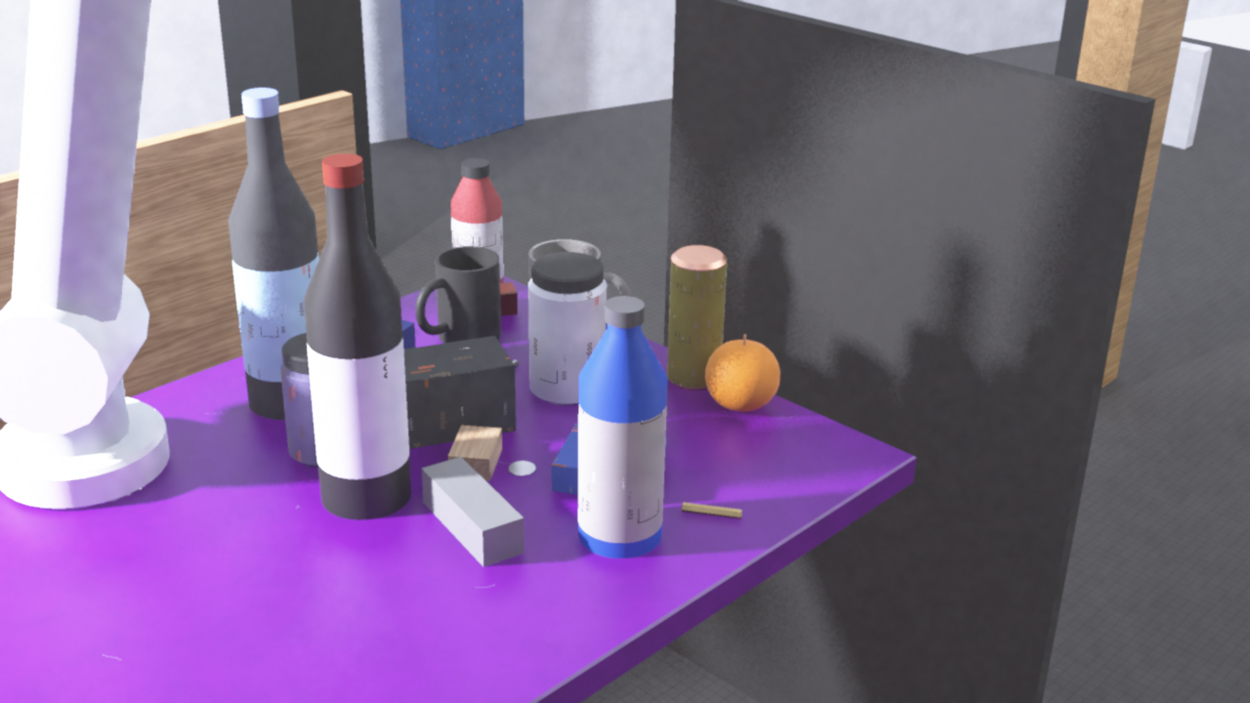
**Question:** What's the grasp width for the bottle at [356, 359]? Reply in plain English.
**Answer:** Around 0.07 m, I'd say.

**Question:** Distance, the coin at [521, 469] to the bottle at [356, 359]? Reply in plain English.
**Answer:** Roughly 0.21 m in a straight line.

**Question:** Determine the distance from the mug at [464, 295] to the jar at [563, 322]. Reply in plain English.
**Answer:** Around 0.16 m.

**Question:** Which object has the greater depth, the mug at [464, 295] or the bottle at [356, 359]? Reply in plain English.
**Answer:** The mug is the farther one.

**Question:** What's the overall length of the bottle at [356, 359]? Reply in plain English.
**Answer:** It measures roughly 0.31 m.

**Question:** the depth at the jar at [563, 322]? Reply in plain English.
**Answer:** Its depth is about 1.36 m.

